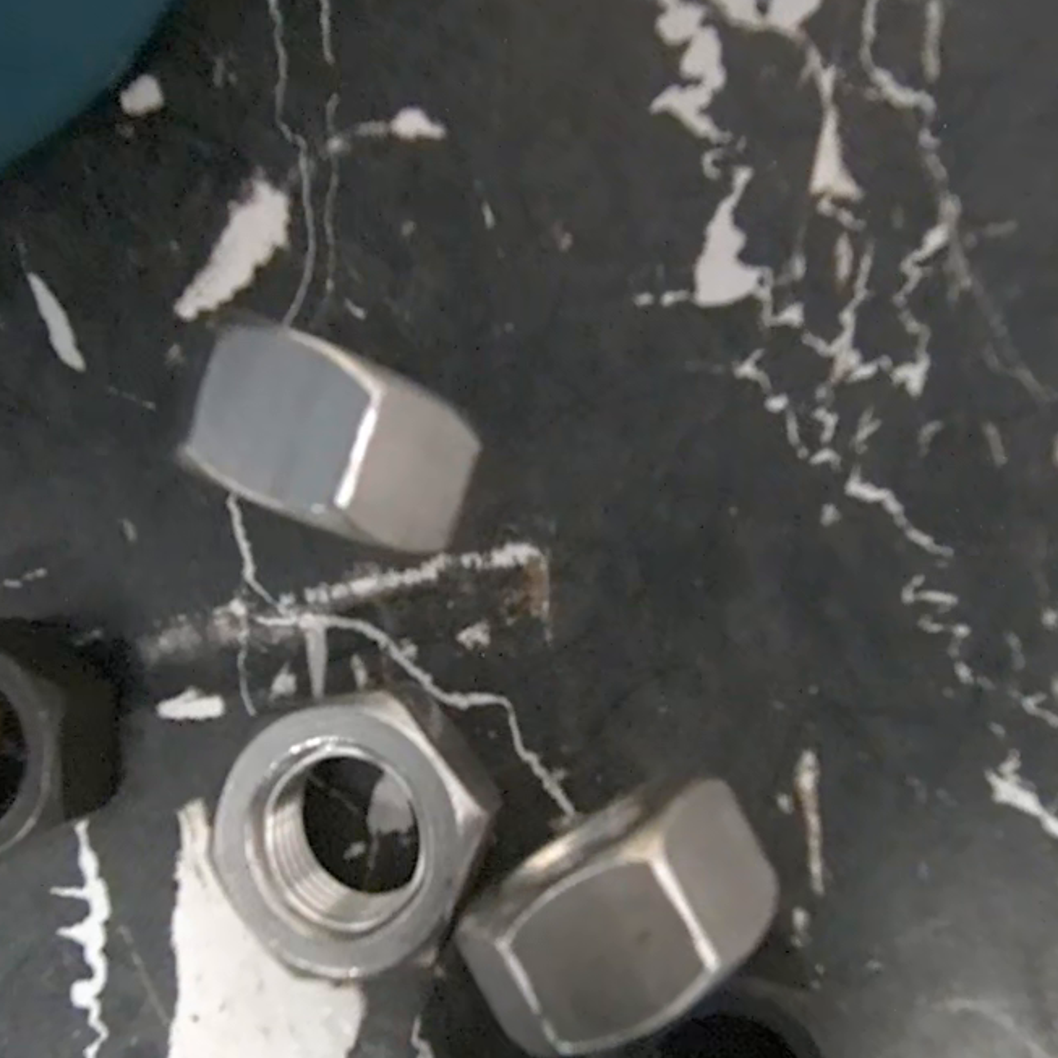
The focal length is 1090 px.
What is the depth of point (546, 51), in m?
0.10
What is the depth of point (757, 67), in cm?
10.1
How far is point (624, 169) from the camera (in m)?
0.10
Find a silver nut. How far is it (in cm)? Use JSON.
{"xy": [608, 934], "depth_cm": 8.6}
